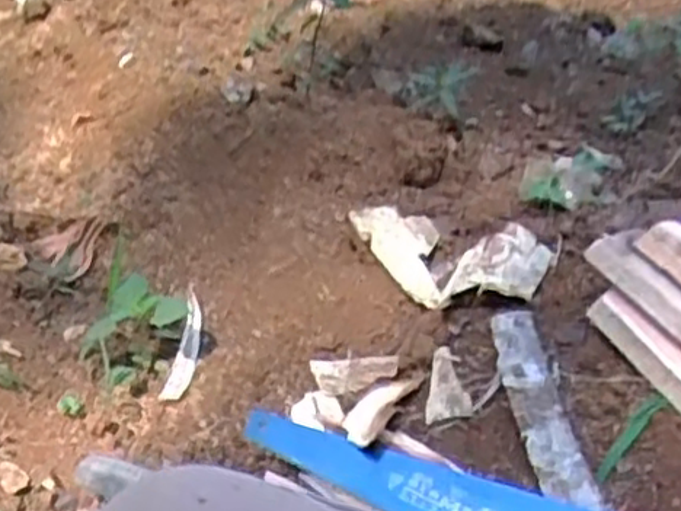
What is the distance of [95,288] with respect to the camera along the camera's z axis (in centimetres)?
115.5

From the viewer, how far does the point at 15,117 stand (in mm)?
1613

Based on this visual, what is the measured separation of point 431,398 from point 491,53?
660mm

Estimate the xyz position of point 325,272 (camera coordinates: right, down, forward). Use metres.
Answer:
(-0.018, 0.020, 0.999)

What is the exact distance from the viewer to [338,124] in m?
1.15

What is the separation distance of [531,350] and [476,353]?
7.3 centimetres

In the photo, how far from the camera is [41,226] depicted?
1270 mm

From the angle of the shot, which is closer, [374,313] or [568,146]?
[374,313]

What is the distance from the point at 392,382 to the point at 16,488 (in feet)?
1.22

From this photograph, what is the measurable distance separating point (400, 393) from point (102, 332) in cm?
33.3

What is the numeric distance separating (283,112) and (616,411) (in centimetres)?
66.9

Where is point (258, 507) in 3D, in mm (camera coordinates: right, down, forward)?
(-51, 154, 542)

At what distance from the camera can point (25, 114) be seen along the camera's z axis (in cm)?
161.3

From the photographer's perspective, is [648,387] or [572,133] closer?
[648,387]

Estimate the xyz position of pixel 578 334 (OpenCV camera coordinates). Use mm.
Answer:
(217, 72, 838)

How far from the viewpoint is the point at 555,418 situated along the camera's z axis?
776mm

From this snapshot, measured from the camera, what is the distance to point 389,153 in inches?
43.93

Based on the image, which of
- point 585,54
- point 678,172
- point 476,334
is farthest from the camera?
point 585,54

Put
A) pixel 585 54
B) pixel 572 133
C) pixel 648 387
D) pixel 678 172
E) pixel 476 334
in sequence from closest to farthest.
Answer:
1. pixel 648 387
2. pixel 476 334
3. pixel 678 172
4. pixel 572 133
5. pixel 585 54

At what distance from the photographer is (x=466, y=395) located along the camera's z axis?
829mm

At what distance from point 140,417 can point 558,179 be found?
0.53 m

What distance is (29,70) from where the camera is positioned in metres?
1.74
